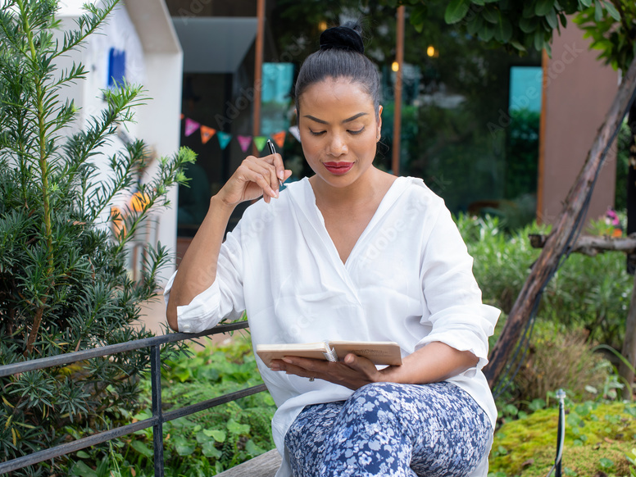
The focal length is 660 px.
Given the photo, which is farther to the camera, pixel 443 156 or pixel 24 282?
pixel 443 156

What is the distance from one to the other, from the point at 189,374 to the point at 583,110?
6972 mm

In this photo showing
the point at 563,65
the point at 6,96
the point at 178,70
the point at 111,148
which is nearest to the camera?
the point at 6,96

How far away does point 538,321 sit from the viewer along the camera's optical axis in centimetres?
484

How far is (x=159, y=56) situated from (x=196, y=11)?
4.11 metres

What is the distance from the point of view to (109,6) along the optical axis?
5.71 feet

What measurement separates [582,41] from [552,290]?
4.44 m

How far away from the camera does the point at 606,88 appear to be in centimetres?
842

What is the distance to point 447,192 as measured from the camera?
875cm

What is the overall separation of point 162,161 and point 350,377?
0.87 metres

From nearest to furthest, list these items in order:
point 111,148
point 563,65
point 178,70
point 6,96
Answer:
point 6,96 < point 111,148 < point 178,70 < point 563,65

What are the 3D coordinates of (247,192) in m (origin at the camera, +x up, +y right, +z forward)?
(0.15, -0.22, 2.08)

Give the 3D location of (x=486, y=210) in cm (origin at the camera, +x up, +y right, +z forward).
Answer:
(37, 221, 867)

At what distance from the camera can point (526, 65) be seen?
856cm

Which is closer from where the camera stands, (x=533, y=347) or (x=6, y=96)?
(x=6, y=96)

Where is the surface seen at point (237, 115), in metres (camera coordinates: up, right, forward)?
(1.66, -1.09, 8.88)

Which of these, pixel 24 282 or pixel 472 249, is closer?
pixel 24 282

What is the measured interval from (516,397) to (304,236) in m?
2.71

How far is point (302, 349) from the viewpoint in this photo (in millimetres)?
1525

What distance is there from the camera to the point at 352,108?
1924mm

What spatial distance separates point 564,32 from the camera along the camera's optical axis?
27.8ft

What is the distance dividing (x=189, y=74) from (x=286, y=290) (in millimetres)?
7446

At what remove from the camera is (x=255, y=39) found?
29.1ft
